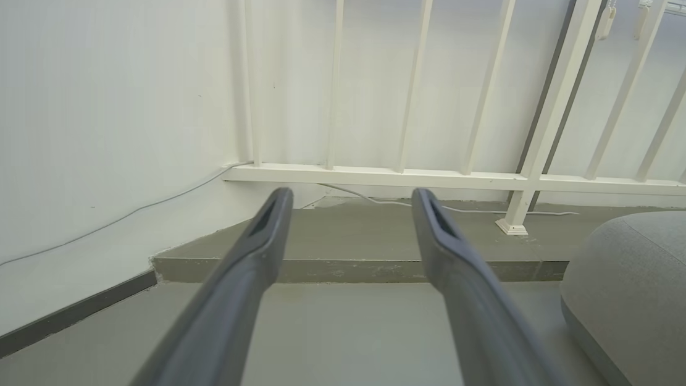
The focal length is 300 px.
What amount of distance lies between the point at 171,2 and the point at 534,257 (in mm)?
1033

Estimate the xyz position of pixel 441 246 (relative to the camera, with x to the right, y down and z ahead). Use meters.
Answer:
(0.028, 0.015, 0.086)

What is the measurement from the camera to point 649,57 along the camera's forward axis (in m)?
0.79

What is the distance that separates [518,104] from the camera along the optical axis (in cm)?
96.7

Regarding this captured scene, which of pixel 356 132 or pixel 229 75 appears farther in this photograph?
pixel 356 132

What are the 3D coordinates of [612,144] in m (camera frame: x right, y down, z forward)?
(0.833, -0.150, 0.898)

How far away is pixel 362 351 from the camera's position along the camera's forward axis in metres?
0.62

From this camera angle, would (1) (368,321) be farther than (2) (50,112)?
Yes

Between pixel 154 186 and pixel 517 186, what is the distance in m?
0.93

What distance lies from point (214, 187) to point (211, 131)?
0.479 feet

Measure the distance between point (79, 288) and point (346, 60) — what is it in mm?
867

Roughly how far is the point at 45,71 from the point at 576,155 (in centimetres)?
140.2

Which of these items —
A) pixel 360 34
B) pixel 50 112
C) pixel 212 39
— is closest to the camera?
pixel 50 112

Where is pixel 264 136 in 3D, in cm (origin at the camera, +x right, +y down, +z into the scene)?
(-21.5, -15.6, 81.4)

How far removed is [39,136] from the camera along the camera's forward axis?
0.46m

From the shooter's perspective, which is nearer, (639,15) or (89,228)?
(89,228)

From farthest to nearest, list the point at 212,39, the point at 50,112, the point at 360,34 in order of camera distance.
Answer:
1. the point at 360,34
2. the point at 212,39
3. the point at 50,112

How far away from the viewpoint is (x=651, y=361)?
446 millimetres

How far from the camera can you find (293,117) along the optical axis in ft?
2.85

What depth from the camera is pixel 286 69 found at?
2.588 feet

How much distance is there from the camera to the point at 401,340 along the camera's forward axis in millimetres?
648

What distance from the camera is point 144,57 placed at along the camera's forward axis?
53.5 centimetres

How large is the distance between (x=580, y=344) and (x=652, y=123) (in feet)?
2.44
